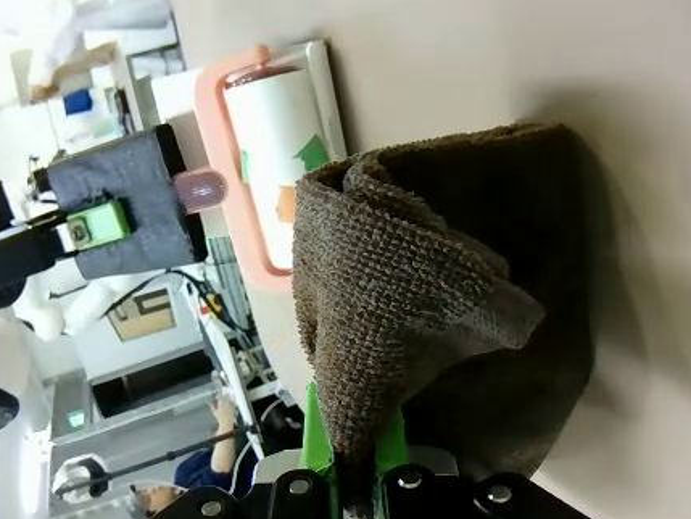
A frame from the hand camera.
How much extra depth does the spot at pixel (176, 153) have over the spot at pixel (321, 516) in centimetres?
23.8cm
Answer this for the image: the spot at pixel (308, 144) closer to the camera than the spot at pixel (422, 271)? Answer yes or no.
no
how far away is the spot at pixel (632, 190) from the spot at pixel (321, 516)
Report lengths in centimetres.
12.0cm
is the spot at pixel (459, 328) more distant from the lens than the spot at pixel (632, 190)
Answer yes or no.
no
